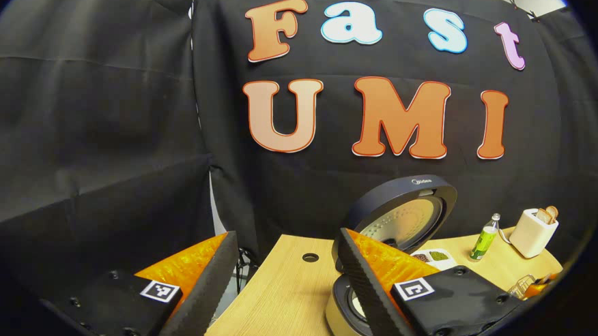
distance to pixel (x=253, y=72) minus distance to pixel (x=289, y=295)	11.2 inches
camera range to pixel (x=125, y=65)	18.7 inches
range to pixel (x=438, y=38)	22.9 inches
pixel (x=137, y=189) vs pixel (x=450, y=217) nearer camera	pixel (x=137, y=189)
